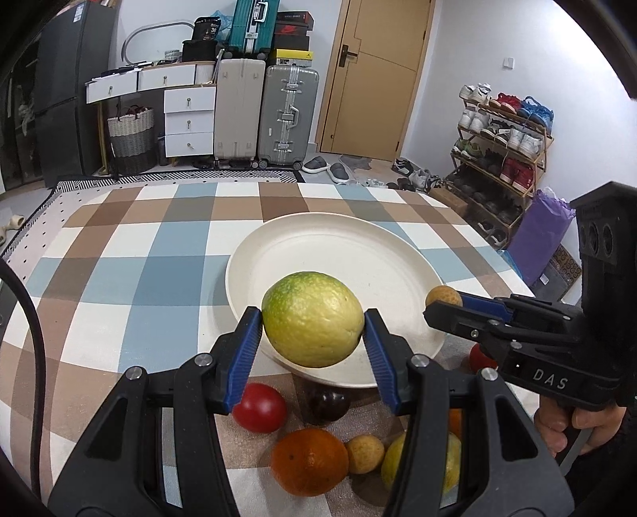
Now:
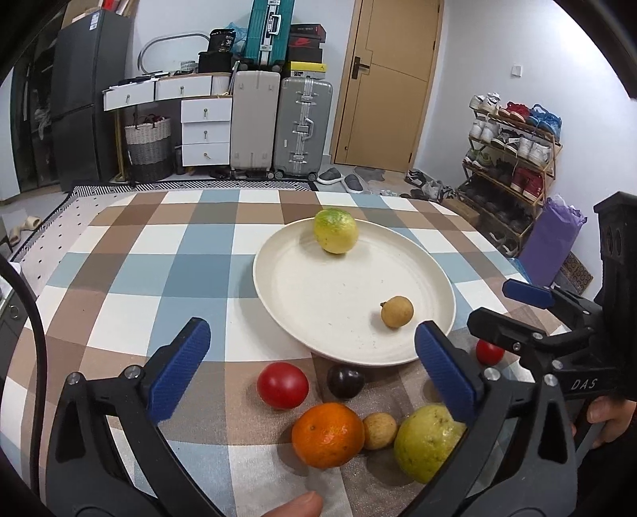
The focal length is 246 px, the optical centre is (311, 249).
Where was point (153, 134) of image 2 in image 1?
[135, 125]
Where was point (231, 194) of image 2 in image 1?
[208, 187]
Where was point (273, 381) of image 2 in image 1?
[248, 404]
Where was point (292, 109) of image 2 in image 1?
[276, 97]
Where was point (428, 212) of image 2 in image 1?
[416, 205]
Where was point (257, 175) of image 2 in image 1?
[241, 165]
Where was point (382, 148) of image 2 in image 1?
[369, 136]
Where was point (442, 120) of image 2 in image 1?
[430, 109]
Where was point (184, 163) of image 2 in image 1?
[167, 154]
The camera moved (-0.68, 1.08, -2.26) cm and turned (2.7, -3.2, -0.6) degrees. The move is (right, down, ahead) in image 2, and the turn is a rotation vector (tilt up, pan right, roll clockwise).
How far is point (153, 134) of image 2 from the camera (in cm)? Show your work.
Same point in image 1: (135, 125)
Lens distortion: too large to triangulate
Estimated depth ≈ 123.1 cm
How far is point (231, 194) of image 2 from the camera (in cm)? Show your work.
Same point in image 1: (208, 187)
Lens distortion: too large to triangulate
Estimated depth ≈ 37.9 cm
